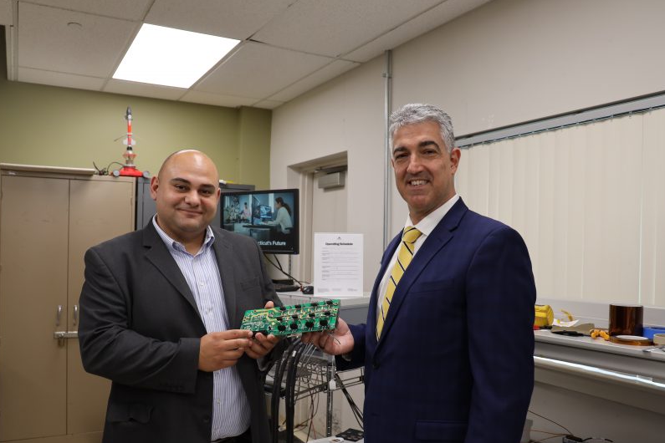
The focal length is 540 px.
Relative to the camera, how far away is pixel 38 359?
12.5 feet

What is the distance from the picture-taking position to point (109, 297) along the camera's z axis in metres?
1.47

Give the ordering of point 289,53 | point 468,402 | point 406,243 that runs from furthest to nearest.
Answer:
point 289,53 > point 406,243 > point 468,402

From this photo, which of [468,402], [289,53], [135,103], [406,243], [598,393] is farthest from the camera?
[135,103]

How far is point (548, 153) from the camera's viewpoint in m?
2.72

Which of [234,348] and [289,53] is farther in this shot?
[289,53]

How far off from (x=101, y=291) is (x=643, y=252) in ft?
6.82

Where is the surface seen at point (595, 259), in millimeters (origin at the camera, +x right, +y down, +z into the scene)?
(1177, 172, 2464)

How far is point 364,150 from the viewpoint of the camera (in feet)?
13.1

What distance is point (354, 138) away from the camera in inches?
162

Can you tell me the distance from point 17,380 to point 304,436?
6.89 ft

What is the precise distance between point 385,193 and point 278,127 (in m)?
1.95

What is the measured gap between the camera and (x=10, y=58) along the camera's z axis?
3.86 metres

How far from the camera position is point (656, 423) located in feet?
7.08

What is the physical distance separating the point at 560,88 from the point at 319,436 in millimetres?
3002

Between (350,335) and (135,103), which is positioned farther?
(135,103)

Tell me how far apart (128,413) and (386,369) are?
0.72 m

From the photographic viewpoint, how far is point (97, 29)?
336cm

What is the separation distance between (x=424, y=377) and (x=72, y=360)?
11.4ft

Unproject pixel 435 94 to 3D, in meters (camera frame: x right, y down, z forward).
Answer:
(0.63, -0.78, 3.39)

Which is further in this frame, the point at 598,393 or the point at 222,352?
the point at 598,393

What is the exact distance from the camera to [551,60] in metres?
2.70

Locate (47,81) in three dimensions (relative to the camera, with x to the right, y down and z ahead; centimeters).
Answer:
(-234, -115, 441)
